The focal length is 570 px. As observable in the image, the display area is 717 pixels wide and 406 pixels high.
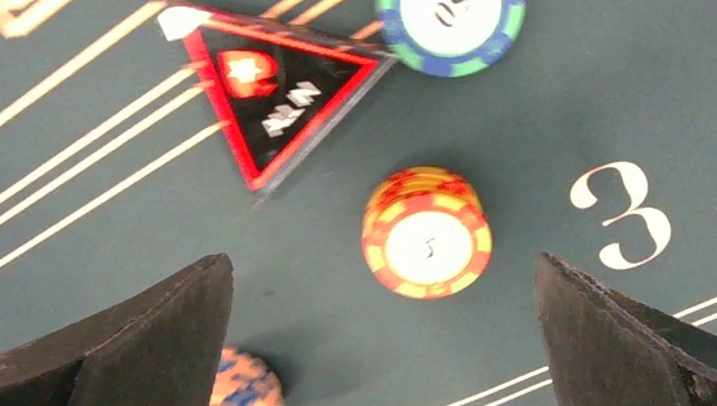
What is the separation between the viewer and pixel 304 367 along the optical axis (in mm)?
236

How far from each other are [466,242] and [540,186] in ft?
0.108

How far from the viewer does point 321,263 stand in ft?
0.693

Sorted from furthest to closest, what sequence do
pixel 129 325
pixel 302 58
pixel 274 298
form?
pixel 274 298, pixel 302 58, pixel 129 325

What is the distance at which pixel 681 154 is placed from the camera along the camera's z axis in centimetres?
17.9

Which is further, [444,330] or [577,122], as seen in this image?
[444,330]

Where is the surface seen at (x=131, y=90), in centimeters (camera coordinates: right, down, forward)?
(-7.3, -3.6, 18.6)

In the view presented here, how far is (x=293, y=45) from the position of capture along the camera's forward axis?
167mm

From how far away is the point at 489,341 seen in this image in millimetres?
222

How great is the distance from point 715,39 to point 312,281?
0.155 metres

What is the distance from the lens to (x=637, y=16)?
16.1 centimetres

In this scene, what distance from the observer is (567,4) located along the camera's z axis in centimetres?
16.2

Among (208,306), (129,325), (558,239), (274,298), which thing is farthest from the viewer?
(274,298)

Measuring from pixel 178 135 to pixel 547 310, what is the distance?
12.9 centimetres

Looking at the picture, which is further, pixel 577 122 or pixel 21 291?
pixel 21 291

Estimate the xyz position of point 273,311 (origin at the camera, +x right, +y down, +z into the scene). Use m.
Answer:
(-0.033, 0.042, 0.223)

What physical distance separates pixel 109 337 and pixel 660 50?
0.538ft

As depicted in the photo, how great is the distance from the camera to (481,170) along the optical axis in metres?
0.188

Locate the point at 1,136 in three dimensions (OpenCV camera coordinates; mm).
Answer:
(-121, -23, 197)

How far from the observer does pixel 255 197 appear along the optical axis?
20.0 cm

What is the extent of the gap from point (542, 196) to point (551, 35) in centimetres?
5.4

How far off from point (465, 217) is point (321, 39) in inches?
2.74
